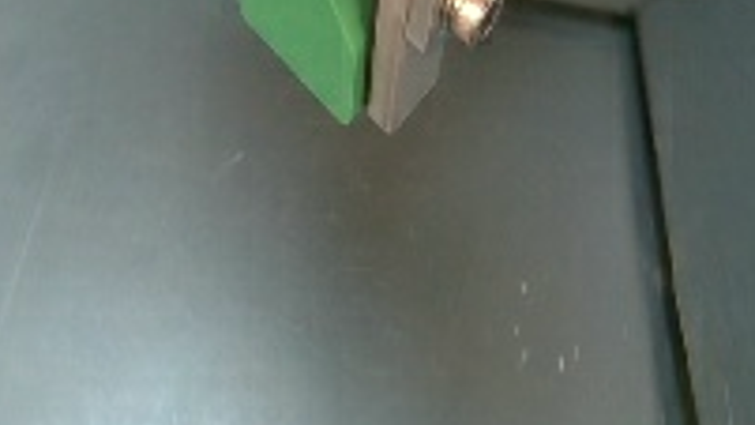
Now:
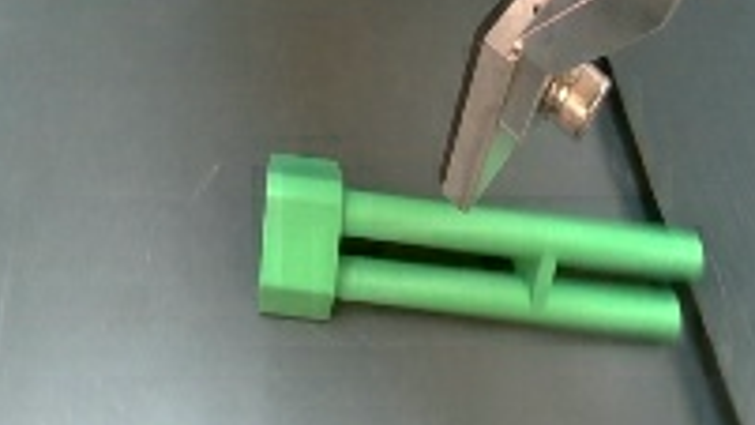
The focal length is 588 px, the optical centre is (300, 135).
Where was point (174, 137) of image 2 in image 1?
[207, 118]
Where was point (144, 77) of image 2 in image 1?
[191, 56]
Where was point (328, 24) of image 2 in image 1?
hidden
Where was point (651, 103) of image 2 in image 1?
[691, 205]
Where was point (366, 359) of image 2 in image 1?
[344, 376]
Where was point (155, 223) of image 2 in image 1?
[175, 193]
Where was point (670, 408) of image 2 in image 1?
out of view
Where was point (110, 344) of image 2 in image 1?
[115, 290]
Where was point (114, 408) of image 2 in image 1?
[107, 348]
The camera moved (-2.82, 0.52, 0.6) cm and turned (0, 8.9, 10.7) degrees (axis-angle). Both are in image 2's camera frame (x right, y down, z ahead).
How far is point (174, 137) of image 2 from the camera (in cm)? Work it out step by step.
In image 1: (207, 118)
Lens distortion: small
With the camera's turn undone = (207, 118) rotated by (0, -8.9, -10.7) degrees = (109, 144)
Parallax in x = 109 − 174 = -65 px
Pixels from centre = 109 − 300 = -191 px
Depth = (focal length × move right − pixels from centre × move ahead) / parallax = (588 × (-2.82) − (-191) × 0.6) / (-65) = (-1658.16 − (-114.6)) / (-65) = -1543.56 / (-65) = 23.7 cm
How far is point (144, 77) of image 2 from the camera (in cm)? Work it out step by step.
In image 1: (191, 56)
Lens distortion: small, but non-square pixels can throw off triangulation
Depth ≈ 25.5 cm
